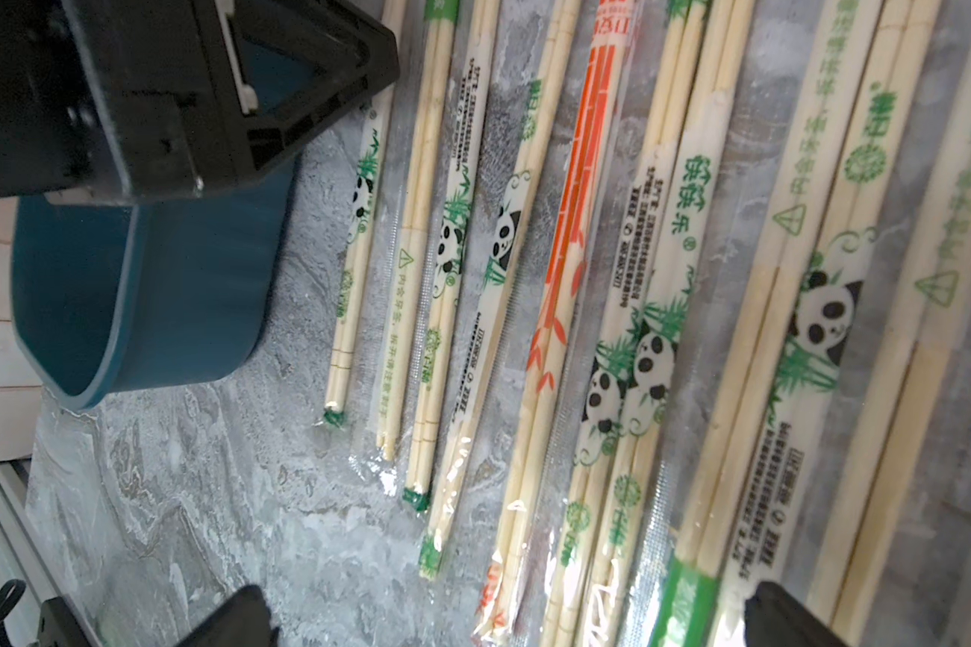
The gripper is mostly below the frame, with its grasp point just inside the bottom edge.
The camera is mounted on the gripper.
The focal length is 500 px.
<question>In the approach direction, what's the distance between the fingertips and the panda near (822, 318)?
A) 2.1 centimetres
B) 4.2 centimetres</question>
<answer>B)</answer>
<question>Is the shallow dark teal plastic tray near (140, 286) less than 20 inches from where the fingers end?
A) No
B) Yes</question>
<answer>B)</answer>
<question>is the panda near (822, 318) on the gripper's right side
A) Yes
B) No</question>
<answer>A)</answer>
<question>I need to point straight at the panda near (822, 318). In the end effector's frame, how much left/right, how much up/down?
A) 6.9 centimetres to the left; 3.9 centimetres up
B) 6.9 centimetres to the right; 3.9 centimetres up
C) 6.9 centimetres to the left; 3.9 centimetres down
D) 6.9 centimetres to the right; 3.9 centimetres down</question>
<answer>B)</answer>
